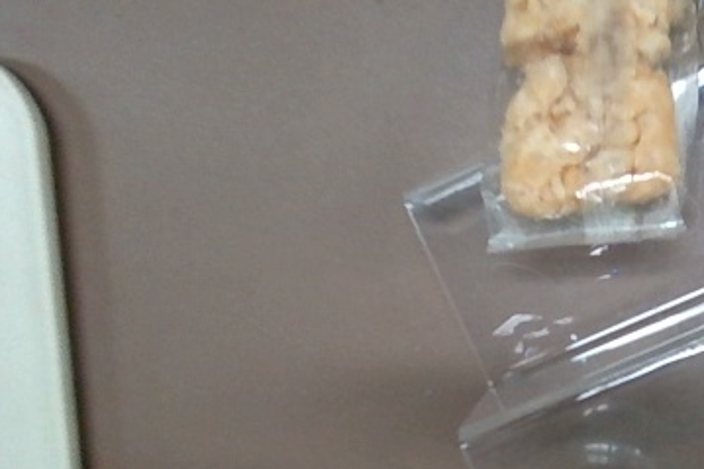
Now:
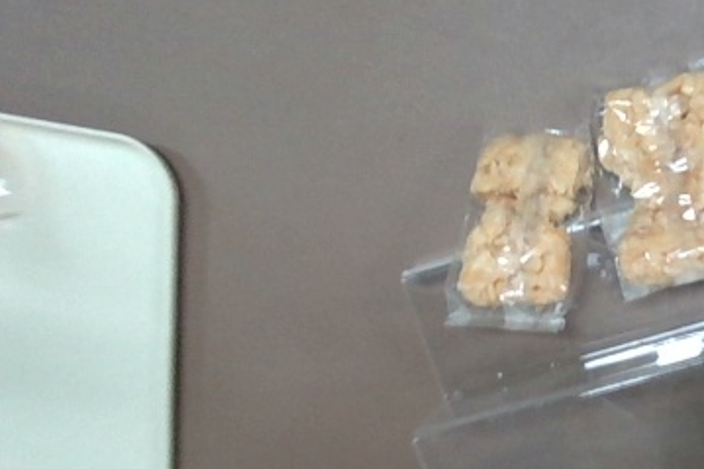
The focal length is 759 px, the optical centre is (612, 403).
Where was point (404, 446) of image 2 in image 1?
out of view
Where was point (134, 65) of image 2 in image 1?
out of view
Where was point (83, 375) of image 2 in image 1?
out of view
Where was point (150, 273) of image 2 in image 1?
[20, 258]
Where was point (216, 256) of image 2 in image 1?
[119, 219]
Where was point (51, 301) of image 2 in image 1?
out of view
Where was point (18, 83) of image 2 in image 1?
out of view
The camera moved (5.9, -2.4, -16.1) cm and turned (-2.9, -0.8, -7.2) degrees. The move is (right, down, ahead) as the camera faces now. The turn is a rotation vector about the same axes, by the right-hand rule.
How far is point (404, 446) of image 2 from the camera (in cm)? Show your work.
Match in image 1: out of view, so can't triangulate
Estimated depth ≈ 48.5 cm
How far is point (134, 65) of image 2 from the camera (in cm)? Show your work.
Match in image 1: out of view, so can't triangulate
Estimated depth ≈ 44.1 cm
